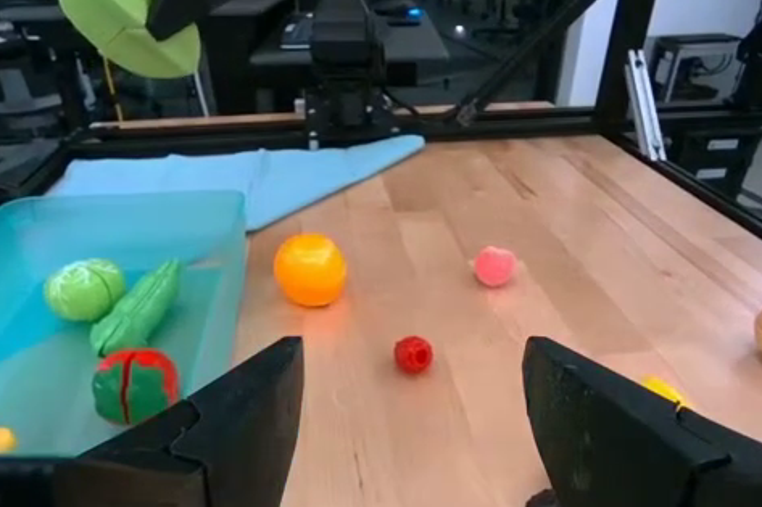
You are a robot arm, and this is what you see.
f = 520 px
[request] What's the depth to the small red fruit at pixel column 411, row 356? (in inches)
[reply] 13.0 inches
[request] Measure how far the cucumber at pixel column 139, row 306 is from the gripper's fingertips. (in inches)
[reply] 11.5 inches
[request] Along the tool's pointing axis, how far past the tip is the cabbage at pixel column 86, row 288? (in inches)
[reply] 9.2 inches
